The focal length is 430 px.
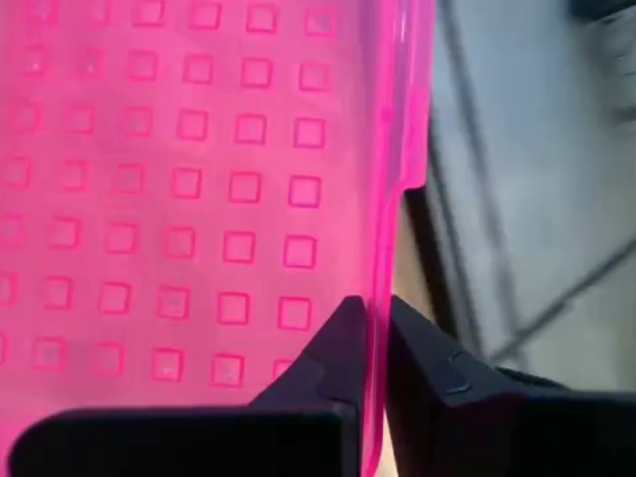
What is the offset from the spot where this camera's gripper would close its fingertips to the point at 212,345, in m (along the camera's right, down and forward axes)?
(-0.048, 0.017, 0.037)

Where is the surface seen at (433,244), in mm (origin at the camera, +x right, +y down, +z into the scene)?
(65, 3, 239)

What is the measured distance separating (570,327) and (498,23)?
4.632 ft

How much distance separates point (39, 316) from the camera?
0.462 ft

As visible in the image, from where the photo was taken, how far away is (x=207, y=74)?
155 mm

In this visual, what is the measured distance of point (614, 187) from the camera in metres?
2.324

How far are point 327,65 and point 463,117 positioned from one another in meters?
1.701

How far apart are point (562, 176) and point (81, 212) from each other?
234.5 centimetres

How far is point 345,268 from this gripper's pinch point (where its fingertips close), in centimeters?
4.3

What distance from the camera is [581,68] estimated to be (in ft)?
7.296

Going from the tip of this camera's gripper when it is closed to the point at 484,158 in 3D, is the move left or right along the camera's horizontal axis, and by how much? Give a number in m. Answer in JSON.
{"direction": "right", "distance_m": 0.677}

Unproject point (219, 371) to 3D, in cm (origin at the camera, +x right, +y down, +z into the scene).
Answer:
(-3.3, 4.5, 14.5)

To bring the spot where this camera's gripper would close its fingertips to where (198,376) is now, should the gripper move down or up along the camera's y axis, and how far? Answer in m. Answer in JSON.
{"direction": "down", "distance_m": 0.027}

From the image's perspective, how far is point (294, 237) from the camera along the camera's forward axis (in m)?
0.151

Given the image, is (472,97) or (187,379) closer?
(187,379)

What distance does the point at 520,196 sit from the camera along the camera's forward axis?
1.895 m

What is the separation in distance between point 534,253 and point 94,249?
2087 millimetres

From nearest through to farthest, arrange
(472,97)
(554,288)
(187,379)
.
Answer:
(187,379)
(472,97)
(554,288)

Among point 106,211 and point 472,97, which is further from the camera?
point 472,97

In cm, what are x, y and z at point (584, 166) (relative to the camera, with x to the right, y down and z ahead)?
(138.6, -37.5, 219.8)

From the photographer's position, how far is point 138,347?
144mm

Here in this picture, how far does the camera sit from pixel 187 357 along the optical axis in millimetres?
145

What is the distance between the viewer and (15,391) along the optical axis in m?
0.138

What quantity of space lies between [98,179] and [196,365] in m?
0.071

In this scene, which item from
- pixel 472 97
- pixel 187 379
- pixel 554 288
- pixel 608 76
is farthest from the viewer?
pixel 608 76

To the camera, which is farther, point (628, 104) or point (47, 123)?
point (628, 104)

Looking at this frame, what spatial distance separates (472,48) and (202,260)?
1899mm
